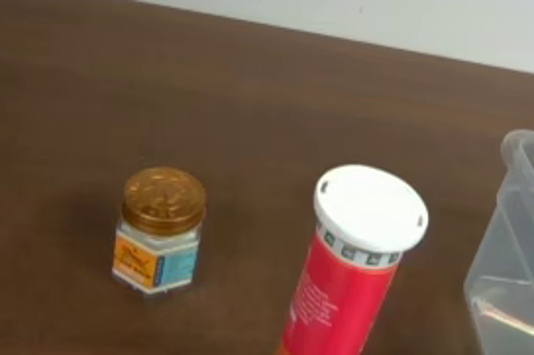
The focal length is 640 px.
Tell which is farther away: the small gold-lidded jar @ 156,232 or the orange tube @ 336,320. The small gold-lidded jar is the more distant one.
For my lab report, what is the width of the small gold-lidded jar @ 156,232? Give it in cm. About 4.0 cm across.
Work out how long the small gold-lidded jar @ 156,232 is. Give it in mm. Best guess, 60 mm.
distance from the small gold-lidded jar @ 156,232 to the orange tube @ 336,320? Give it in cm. Around 13.3 cm, point to point.
